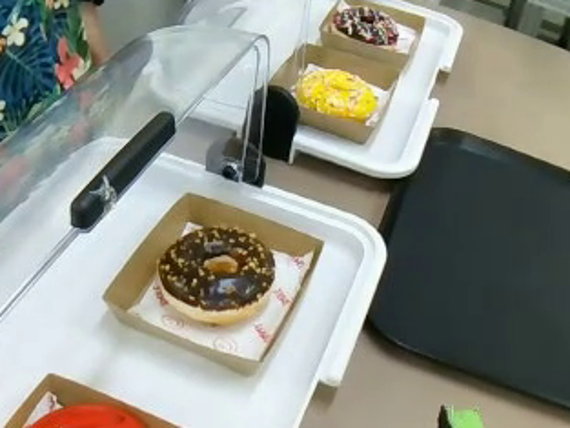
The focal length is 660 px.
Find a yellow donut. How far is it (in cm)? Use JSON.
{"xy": [332, 91], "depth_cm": 72.6}
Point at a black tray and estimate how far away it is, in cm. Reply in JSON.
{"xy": [505, 281], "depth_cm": 57.9}
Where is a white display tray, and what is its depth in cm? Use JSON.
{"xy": [392, 153], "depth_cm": 69.7}
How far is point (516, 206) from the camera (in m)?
0.66
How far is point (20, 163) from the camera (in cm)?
36.4
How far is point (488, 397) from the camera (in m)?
0.48
